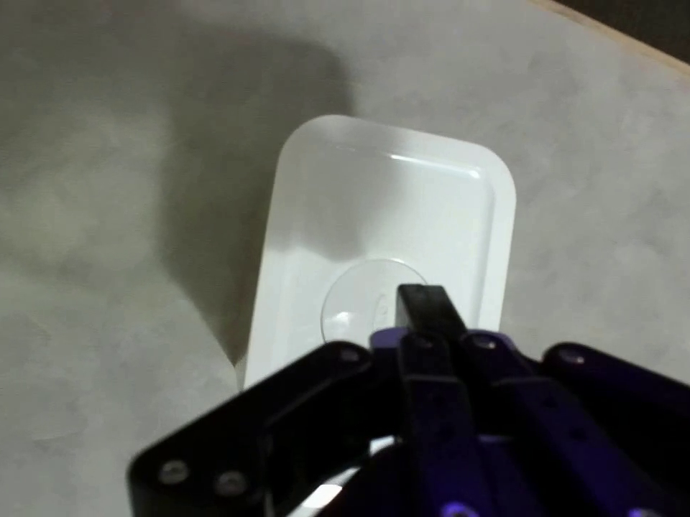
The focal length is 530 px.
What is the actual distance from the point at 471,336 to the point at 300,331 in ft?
0.322

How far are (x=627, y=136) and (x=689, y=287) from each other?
14.1cm

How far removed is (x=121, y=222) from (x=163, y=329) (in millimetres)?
76

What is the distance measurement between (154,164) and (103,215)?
0.047 meters

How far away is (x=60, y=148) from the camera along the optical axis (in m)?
0.335

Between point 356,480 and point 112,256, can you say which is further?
point 112,256

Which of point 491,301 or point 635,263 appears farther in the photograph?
point 635,263

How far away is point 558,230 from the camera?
0.423 metres

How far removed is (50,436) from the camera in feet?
1.121

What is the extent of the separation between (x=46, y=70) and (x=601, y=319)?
1.465ft

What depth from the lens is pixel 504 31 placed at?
40.4 cm

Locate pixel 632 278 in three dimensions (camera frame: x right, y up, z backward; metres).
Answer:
(0.236, -0.016, -0.441)

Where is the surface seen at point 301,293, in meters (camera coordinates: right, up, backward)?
(-0.018, -0.014, -0.215)

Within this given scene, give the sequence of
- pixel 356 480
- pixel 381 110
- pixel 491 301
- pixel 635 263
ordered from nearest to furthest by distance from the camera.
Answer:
1. pixel 356 480
2. pixel 491 301
3. pixel 381 110
4. pixel 635 263

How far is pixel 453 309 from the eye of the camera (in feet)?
0.492

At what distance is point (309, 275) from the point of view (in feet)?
0.708

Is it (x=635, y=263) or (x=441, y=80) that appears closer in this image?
(x=441, y=80)

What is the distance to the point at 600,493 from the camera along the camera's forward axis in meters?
0.074

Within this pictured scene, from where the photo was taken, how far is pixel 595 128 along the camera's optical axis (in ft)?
1.400

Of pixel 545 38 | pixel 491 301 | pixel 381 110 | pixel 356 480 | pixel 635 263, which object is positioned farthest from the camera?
pixel 635 263

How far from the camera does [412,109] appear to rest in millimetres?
390

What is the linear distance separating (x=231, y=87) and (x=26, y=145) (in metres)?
0.135

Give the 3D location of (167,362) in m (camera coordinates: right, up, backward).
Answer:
(-0.121, -0.071, -0.357)
